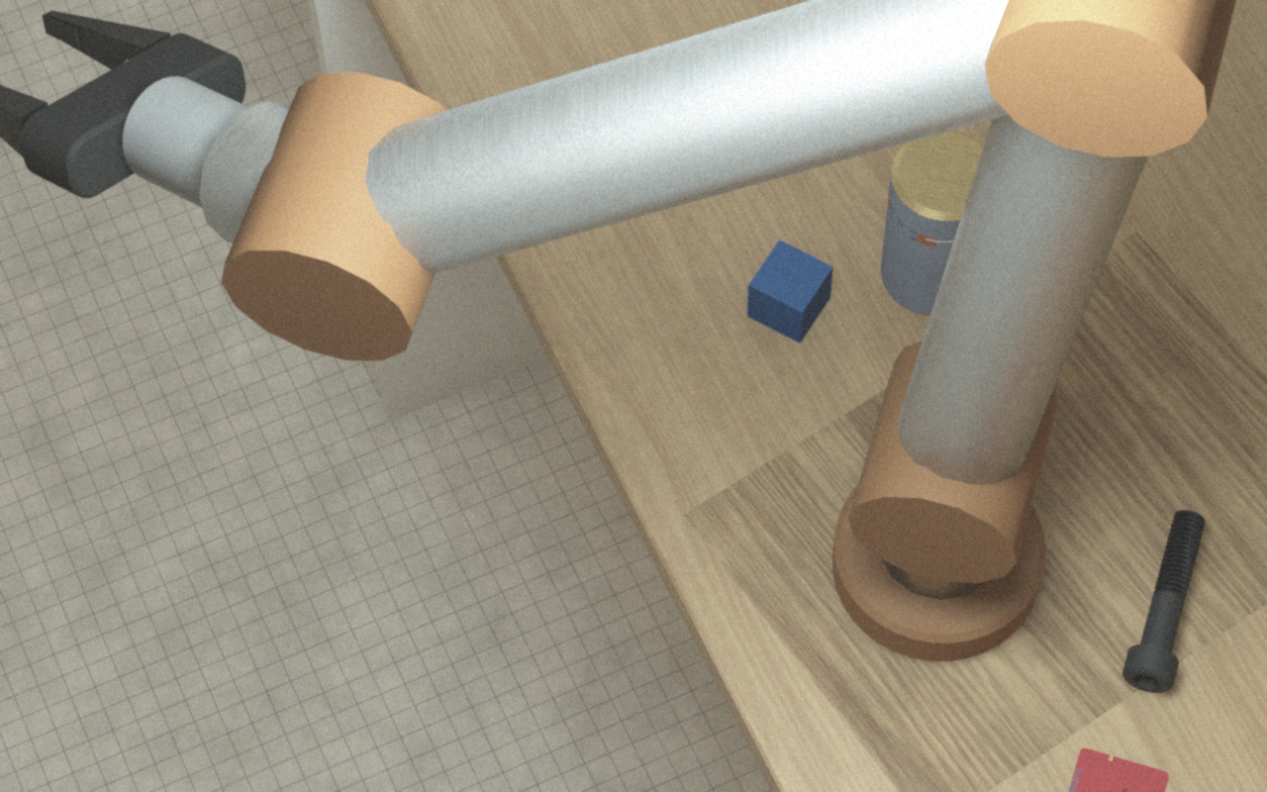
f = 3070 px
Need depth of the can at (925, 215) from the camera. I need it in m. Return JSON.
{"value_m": 1.86}
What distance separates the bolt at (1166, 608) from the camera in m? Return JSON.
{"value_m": 1.83}
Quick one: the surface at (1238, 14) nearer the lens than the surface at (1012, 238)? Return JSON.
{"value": false}
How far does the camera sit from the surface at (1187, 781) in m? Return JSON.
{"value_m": 1.81}
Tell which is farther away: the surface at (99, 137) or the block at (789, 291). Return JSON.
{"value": "block at (789, 291)"}
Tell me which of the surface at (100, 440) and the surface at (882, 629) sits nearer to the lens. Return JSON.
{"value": "surface at (882, 629)"}
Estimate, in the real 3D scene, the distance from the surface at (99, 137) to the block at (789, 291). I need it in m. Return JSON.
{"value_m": 0.53}
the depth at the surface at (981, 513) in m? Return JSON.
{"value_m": 1.69}
